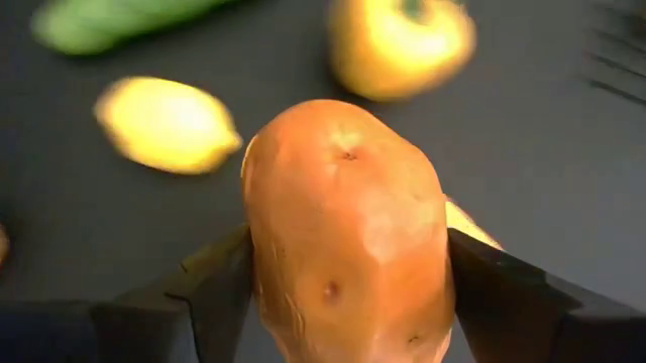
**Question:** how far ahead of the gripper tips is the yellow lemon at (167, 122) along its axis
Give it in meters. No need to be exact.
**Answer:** 0.08 meters

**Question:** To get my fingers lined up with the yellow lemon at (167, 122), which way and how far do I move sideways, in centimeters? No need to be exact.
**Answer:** left 10 centimeters

